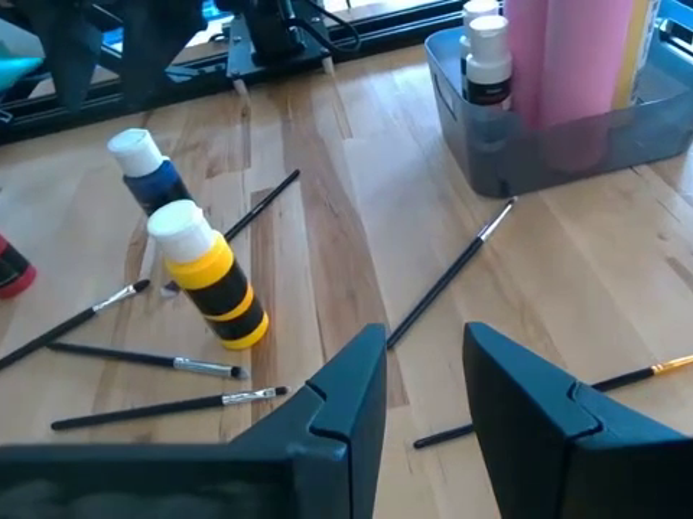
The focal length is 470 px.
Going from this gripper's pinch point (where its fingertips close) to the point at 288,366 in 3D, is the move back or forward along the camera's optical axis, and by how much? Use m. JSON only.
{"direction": "forward", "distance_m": 0.177}

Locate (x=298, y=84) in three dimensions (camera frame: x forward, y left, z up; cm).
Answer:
(55.1, 5.5, 20.4)

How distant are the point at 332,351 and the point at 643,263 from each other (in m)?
0.20

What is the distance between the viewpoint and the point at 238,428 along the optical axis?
0.26 metres

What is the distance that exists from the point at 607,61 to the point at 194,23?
27.2 centimetres

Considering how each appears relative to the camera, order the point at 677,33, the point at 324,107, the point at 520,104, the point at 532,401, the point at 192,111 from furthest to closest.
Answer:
the point at 192,111
the point at 324,107
the point at 677,33
the point at 520,104
the point at 532,401

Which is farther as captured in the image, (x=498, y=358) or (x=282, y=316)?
(x=282, y=316)

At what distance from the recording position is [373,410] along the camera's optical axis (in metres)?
0.08

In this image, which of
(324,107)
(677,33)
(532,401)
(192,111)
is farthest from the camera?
(192,111)

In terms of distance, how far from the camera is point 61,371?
0.32m

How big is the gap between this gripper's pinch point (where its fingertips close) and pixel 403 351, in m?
0.17

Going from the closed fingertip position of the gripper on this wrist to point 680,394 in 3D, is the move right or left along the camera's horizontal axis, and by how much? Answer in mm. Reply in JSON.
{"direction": "right", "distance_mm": 148}

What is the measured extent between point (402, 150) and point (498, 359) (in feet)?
1.16

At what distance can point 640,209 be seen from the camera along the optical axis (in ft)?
1.01

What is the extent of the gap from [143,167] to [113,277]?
105 millimetres

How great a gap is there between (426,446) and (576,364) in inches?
3.67

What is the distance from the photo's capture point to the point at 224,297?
0.27 meters

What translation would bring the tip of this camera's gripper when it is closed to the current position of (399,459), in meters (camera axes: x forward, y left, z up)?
(0.124, -0.006, -0.081)

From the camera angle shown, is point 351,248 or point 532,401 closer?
point 532,401

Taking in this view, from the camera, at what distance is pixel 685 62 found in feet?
1.14

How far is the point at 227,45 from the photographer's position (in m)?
0.66

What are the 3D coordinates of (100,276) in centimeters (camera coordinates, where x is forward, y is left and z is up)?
(38.1, 19.1, -1.3)

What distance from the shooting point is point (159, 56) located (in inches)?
12.31

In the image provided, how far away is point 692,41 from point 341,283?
0.33m

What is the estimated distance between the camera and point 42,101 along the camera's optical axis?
1.993 feet

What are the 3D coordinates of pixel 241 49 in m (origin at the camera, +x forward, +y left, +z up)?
(0.593, 0.129, 0.261)
